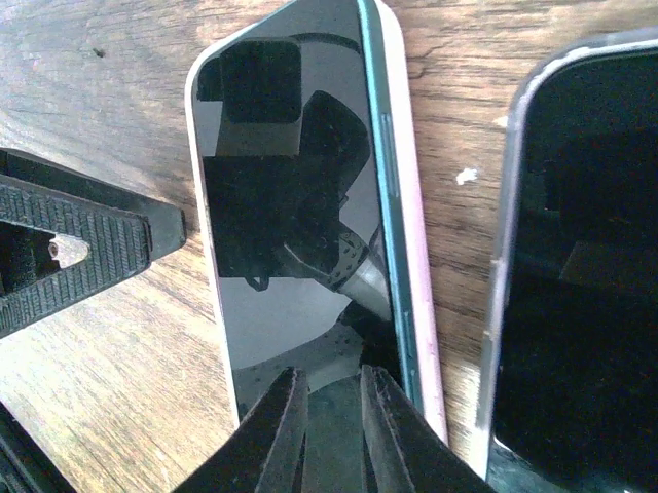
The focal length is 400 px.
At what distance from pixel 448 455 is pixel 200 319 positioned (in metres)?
0.131

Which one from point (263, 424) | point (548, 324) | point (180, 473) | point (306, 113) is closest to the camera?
point (263, 424)

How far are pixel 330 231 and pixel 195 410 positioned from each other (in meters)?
0.118

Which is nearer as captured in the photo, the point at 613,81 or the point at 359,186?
the point at 613,81

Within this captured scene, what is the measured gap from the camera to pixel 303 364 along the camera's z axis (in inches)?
4.94

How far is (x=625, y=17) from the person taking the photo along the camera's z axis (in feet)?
0.257

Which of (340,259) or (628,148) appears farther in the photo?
(340,259)

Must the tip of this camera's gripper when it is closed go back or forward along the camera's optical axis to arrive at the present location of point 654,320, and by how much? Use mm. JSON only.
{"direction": "back", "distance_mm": 20}

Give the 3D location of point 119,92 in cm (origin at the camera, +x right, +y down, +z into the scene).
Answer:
(-9.3, -6.9, 17.8)

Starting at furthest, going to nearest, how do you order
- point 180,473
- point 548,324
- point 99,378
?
1. point 99,378
2. point 180,473
3. point 548,324

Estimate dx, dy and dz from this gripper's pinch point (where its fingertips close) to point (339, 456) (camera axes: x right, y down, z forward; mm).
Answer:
(2, 30, 27)

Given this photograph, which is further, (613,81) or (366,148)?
(366,148)

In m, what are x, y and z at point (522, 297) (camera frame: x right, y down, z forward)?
(0.043, 0.011, 0.088)

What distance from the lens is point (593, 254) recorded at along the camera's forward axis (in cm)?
8.0

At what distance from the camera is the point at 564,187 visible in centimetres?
8.1

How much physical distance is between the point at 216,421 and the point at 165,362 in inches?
1.53

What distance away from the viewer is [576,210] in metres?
0.080

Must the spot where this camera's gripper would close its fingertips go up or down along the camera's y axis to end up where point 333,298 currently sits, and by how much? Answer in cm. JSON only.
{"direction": "up", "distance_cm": 2.0}

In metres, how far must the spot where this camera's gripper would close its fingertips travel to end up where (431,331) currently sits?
0.030

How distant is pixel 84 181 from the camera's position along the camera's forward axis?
0.144 meters

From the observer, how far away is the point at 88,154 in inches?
7.90

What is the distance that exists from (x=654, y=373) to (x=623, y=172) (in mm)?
39

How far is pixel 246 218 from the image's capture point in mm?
129

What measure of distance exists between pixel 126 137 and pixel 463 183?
5.95 inches

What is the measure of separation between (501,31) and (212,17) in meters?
0.099

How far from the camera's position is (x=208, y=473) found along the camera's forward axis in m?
0.052

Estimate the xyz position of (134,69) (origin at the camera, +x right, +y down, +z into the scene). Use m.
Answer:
(-0.083, -0.076, 0.170)
